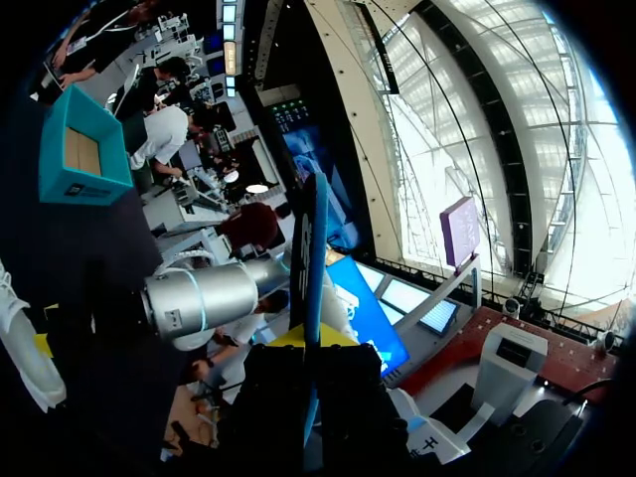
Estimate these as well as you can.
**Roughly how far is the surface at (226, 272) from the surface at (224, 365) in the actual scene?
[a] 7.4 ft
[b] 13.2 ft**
a

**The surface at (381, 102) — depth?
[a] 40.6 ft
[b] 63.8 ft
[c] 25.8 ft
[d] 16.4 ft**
d

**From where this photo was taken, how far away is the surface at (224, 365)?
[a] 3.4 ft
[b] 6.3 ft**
b

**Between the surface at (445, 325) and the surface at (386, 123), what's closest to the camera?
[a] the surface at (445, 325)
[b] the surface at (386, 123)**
a

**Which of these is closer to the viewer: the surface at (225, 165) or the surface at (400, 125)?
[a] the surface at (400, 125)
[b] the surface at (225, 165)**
a

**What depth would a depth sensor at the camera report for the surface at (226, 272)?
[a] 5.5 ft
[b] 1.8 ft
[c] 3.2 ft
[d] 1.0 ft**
d

